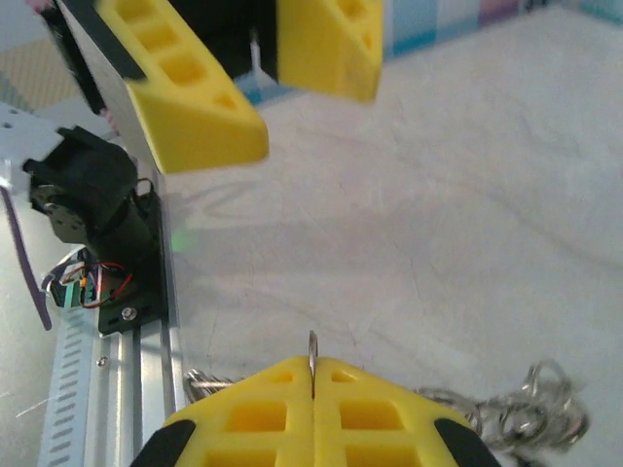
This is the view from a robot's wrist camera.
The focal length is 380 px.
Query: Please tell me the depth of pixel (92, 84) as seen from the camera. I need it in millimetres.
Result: Depth: 144 millimetres.
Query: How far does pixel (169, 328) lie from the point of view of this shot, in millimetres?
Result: About 373 millimetres.
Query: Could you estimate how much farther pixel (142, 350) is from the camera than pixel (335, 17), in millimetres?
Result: 236 millimetres, approximately.
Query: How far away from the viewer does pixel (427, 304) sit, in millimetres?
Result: 337 millimetres.
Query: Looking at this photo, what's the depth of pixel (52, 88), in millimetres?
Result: I'd say 575 millimetres.
